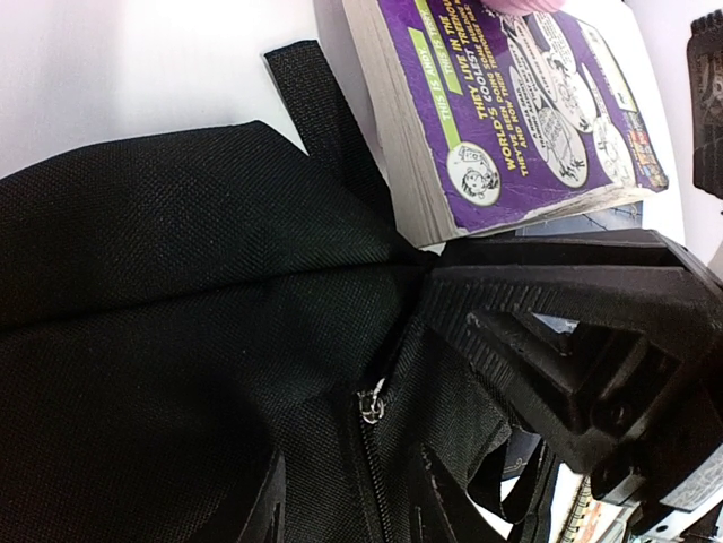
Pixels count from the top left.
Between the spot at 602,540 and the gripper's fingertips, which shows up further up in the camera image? the gripper's fingertips
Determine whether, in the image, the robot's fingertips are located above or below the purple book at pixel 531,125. below
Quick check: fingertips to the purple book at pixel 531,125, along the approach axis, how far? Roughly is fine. 91 mm
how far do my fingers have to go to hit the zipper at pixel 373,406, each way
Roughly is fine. 6 mm to the right, then 1 mm up, then 19 mm forward
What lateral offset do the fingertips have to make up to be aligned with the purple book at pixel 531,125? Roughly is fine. 74 mm to the right
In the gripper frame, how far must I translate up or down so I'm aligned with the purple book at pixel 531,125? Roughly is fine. 79 mm up
